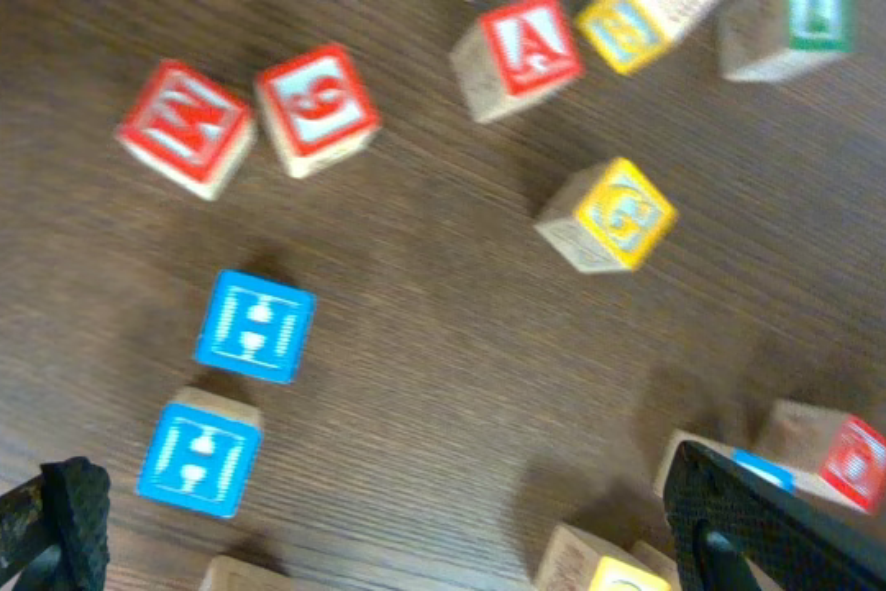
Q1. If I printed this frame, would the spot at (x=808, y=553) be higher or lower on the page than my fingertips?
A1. lower

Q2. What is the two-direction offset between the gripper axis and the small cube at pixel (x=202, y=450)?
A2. 2.0 inches left and 1.7 inches down

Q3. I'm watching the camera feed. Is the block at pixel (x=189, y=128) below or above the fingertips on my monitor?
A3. above

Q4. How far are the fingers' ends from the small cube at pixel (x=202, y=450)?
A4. approx. 3.5 inches

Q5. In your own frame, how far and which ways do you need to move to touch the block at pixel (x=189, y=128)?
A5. 2.2 inches left, 1.8 inches up and 4.0 inches forward

